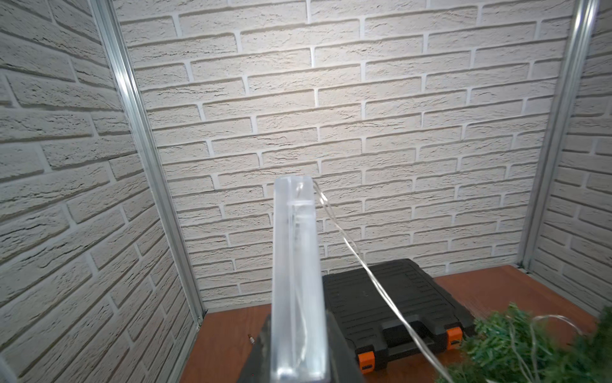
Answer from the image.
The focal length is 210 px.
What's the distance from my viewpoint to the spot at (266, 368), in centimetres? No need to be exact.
7 cm
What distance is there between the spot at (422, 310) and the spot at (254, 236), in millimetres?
523 mm
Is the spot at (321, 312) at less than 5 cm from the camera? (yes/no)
No
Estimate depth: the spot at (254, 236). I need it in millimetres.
725 mm
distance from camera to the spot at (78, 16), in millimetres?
423 mm
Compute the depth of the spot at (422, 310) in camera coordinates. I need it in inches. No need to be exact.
22 in
